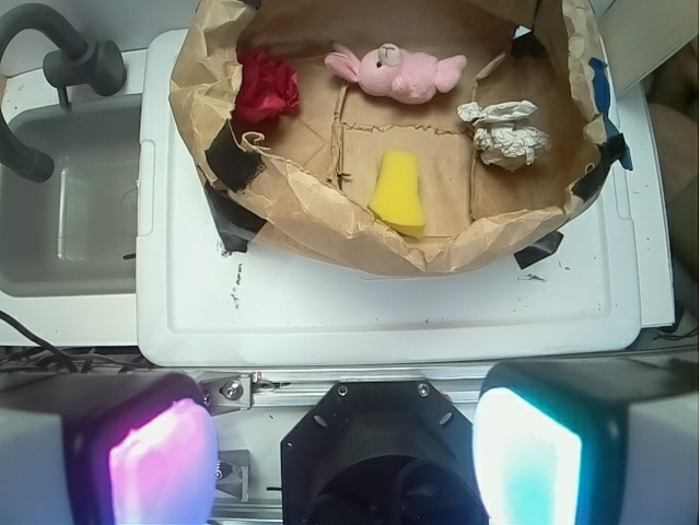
Query: How far back from the lens is the whole brown paper nest seen at (329, 219)? If it isn't there, say "missing".
Result: Approximately 172 mm.
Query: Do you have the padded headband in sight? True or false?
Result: False.
Query: Where in the image do you see a yellow sponge, and how far from the camera (in millimetres)? If it isn't there, say "missing".
Result: (396, 196), 259 mm
Query: Checking: how far is point (302, 351) from my camera right now?
Result: Approximately 286 mm.
Query: Checking: how far is point (271, 259) from my camera right now?
Result: Approximately 294 mm.
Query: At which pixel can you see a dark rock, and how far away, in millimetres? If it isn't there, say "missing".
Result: missing
Query: Point to the white table, then give the depth in millimetres. If it isn't there, say "missing".
Result: (383, 317), 285 mm
